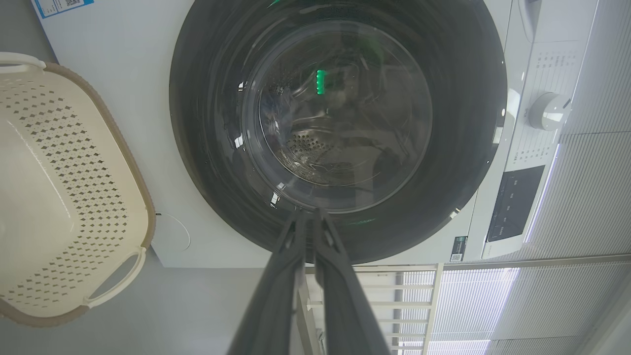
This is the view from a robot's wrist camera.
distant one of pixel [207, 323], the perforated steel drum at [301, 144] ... pixel [207, 323]
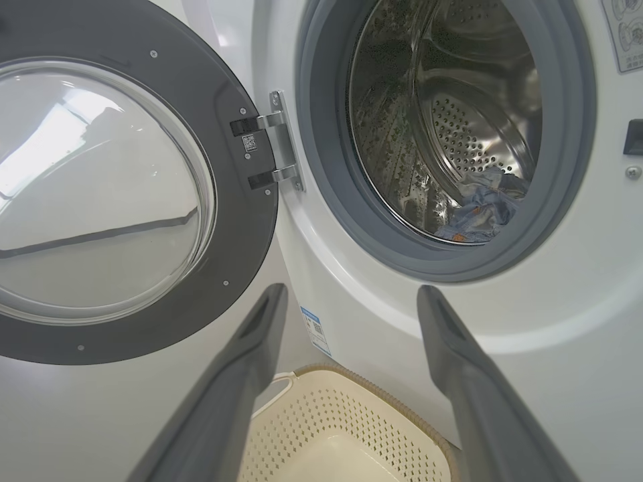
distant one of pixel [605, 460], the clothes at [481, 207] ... clothes at [481, 207]
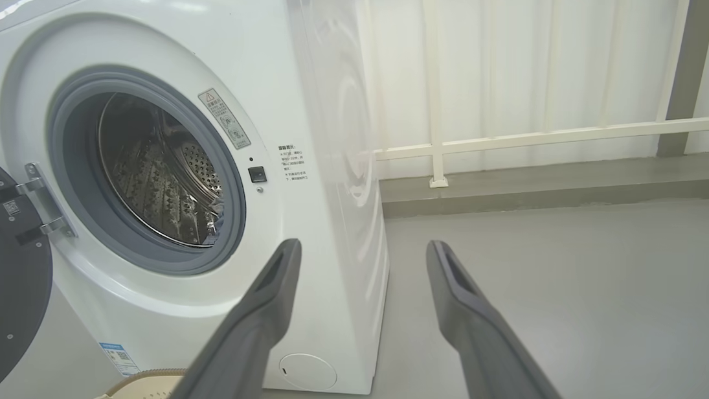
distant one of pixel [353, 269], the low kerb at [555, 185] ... low kerb at [555, 185]
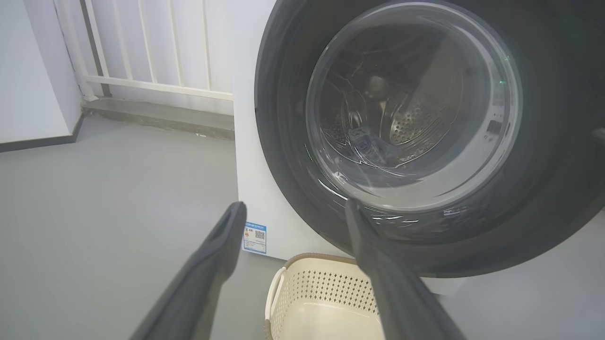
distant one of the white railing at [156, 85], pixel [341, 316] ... white railing at [156, 85]
